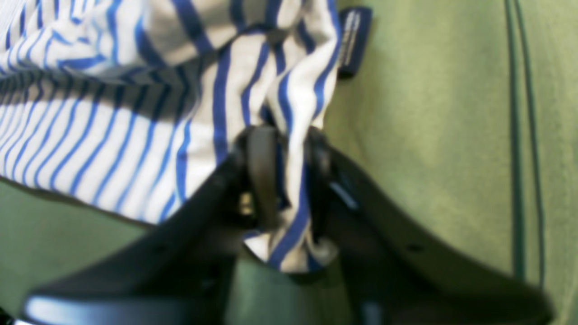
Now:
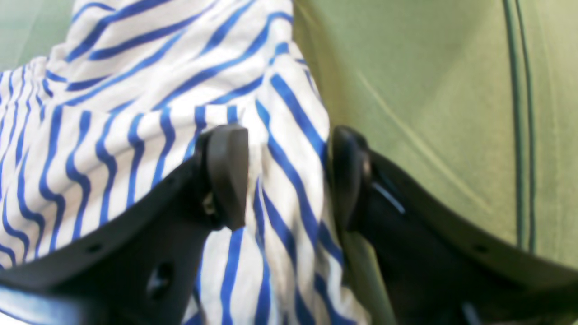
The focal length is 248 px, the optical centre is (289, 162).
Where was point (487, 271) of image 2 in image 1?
on the gripper
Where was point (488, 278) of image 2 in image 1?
on the gripper
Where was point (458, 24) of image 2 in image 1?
out of view
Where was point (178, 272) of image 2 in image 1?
on the gripper
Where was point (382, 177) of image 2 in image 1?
on the gripper
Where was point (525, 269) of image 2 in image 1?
on the gripper
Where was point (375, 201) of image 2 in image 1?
on the gripper
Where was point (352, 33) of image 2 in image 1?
out of view
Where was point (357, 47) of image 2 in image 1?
out of view
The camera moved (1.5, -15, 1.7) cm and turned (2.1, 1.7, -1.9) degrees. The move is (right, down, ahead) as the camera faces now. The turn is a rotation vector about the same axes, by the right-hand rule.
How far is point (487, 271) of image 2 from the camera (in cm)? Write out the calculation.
In image 1: it moves with the camera, so can't triangulate
Depth by eye ≈ 4.8 cm
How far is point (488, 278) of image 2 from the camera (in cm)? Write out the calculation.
In image 1: it moves with the camera, so can't triangulate
Depth by eye ≈ 4.8 cm
